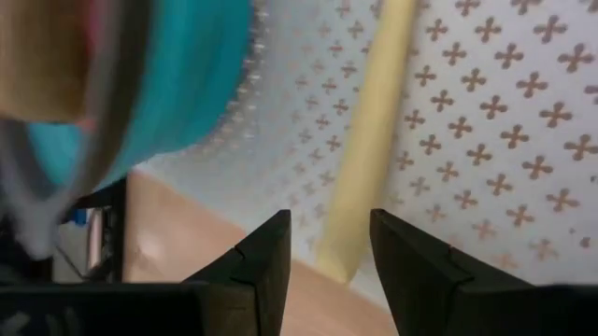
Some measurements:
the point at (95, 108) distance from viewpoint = 10.3cm
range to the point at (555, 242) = 8.8cm
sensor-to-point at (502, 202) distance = 9.5cm
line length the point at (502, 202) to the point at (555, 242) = 1.7cm
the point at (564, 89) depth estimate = 8.4cm
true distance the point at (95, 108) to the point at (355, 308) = 27.0cm
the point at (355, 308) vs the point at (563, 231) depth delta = 20.1cm
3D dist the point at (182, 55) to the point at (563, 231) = 14.0cm
